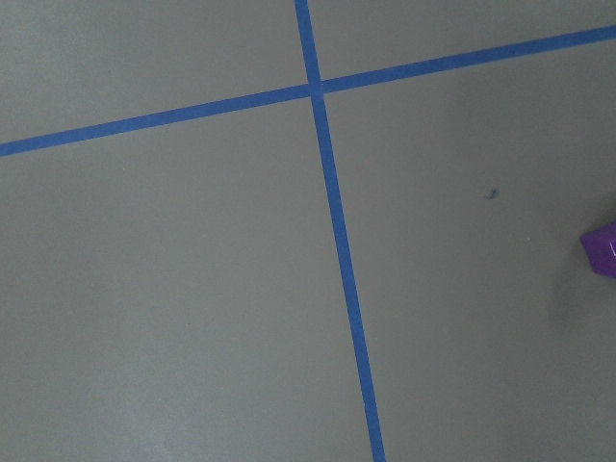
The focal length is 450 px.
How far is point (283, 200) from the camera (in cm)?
35.2
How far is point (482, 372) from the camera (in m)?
0.355
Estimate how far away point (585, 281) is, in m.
0.345
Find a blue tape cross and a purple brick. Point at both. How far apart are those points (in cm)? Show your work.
Blue tape cross: pixel (320, 113), depth ≈ 34.5 cm
Purple brick: pixel (600, 243), depth ≈ 32.1 cm
Gap in the image plane ≈ 22.4 cm
Depth gap = 34.5 - 32.1 = 2.4 cm
Straight-line distance = sqrt(gap in the image plane^2 + depth gap^2) = sqrt(22.4^2 + 2.4^2) = 22.5 cm
